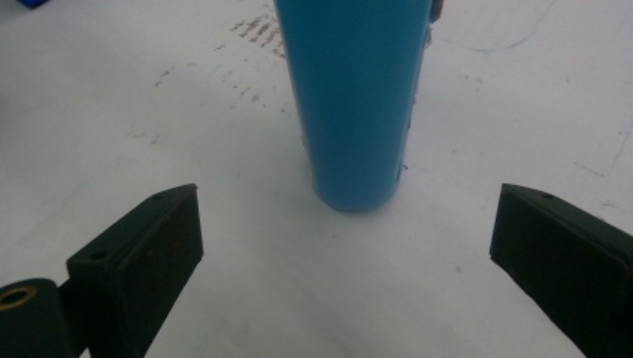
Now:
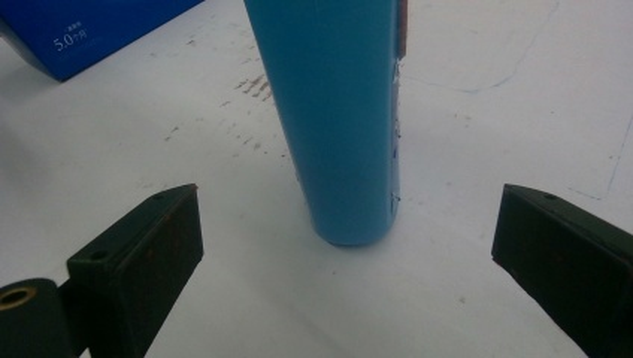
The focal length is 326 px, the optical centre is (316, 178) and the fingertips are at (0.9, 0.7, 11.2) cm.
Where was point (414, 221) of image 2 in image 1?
[416, 188]
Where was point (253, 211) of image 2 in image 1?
[251, 170]
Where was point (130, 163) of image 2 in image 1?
[118, 111]
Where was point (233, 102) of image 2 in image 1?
[229, 46]
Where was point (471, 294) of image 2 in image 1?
[467, 264]
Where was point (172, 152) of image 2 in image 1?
[163, 100]
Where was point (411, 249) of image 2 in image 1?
[411, 219]
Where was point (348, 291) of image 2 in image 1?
[347, 258]
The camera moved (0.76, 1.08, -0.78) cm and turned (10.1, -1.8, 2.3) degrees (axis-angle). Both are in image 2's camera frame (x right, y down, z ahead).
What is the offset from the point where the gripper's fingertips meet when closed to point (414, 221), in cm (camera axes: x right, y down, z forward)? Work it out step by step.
Same point in image 1: (416, 188)
Lens distortion: small
Corrected for the turn = (416, 188) rotated by (-10.1, 1.8, -2.3) degrees = (431, 242)
Shift in y = 242 - 221 = 21 px
Pixels from centre = 242 - 178 = 64 px
Depth = (focal length · move down - pixels from centre · move ahead) / shift = (326 · 1.08 - 64 · (-0.78)) / 21 = (352.08 - (-49.92)) / 21 = 402 / 21 = 19.1 cm
Right of the camera = (x - centre x) · depth / focal length = (414 - 316) · 19.1 / 326 = 5.7 cm
Down from the camera = (y - centre y) · depth / focal length = (221 - 178) · 19.1 / 326 = 2.5 cm
From the fingertips = (right, down, depth) - fingertips = (5.7, 2.5, 19.1) - (0.9, 0.7, 11.2) = (4.8, 1.8, 7.9) cm
Between the fingers? no
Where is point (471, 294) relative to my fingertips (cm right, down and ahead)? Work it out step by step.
Same point in image 1: (467, 264)
Lens distortion: small
Corrected for the turn = (467, 264) rotated by (-10.1, 1.8, -2.3) degrees = (495, 324)
Shift in y = 324 - 294 = 30 px
Pixels from centre = 324 - 178 = 146 px
Depth = (focal length · move down - pixels from centre · move ahead) / shift = (326 · 1.08 - 146 · (-0.78)) / 30 = (352.08 - (-113.88)) / 30 = 465.96 / 30 = 15.5 cm
Right of the camera = (x - centre x) · depth / focal length = (471 - 316) · 15.5 / 326 = 7.4 cm
Down from the camera = (y - centre y) · depth / focal length = (294 - 178) · 15.5 / 326 = 5.5 cm
From the fingertips = (right, down, depth) - fingertips = (7.4, 5.5, 15.5) - (0.9, 0.7, 11.2) = (6.5, 4.8, 4.3) cm
Between the fingers? no
